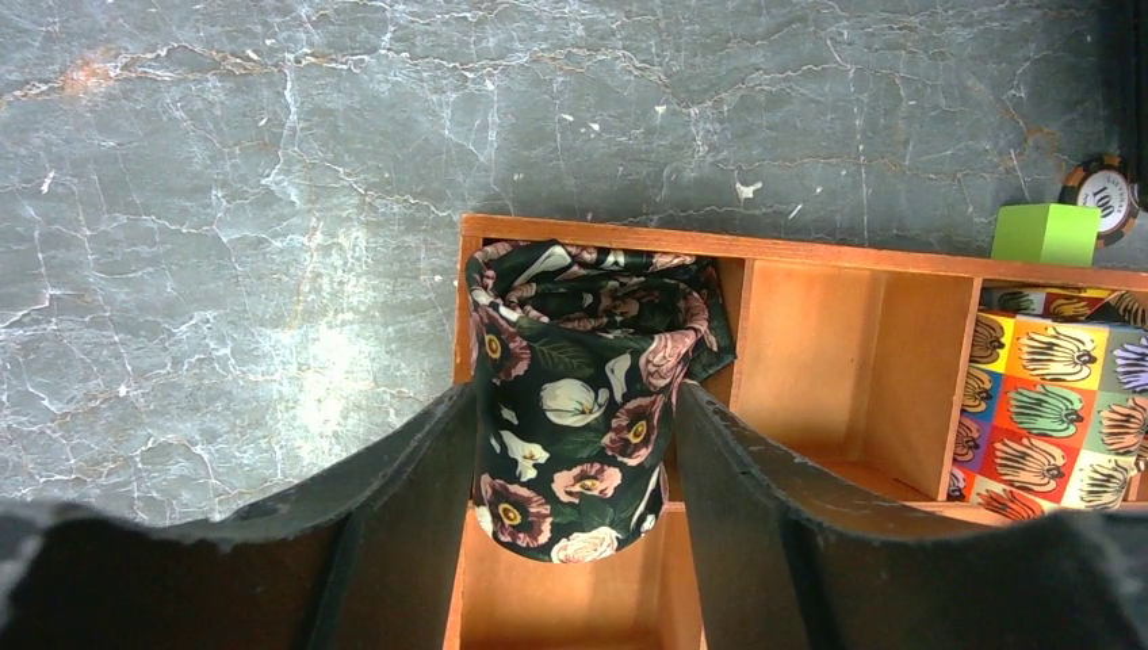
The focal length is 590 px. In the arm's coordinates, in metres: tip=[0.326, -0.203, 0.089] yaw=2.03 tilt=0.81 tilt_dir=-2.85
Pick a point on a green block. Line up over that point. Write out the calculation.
Green block: at (1045, 233)
Where the gripper would land: (575, 399)
Gap right in the picture ≈ 0.196 m
Gap up in the picture ≈ 0.047 m
Picture right, in the arm's axes = (cos(yaw), sin(yaw)) = (cos(2.03), sin(2.03)) = (-0.443, 0.896)
Picture up, in the arm's axes = (-sin(yaw), cos(yaw)) = (-0.896, -0.443)
Move = gap right · picture right + gap up · picture up = 0.196 · (-0.443, 0.896) + 0.047 · (-0.896, -0.443) = (-0.129, 0.155) m
Goal = tip + move = (0.326, -0.203) + (-0.129, 0.155) = (0.197, -0.048) m
Distance to move = √((-0.129)² + 0.155²) = 0.202 m
Lined up to begin with (within 0.02 m)? 0.202 ≥ 0.02, so no
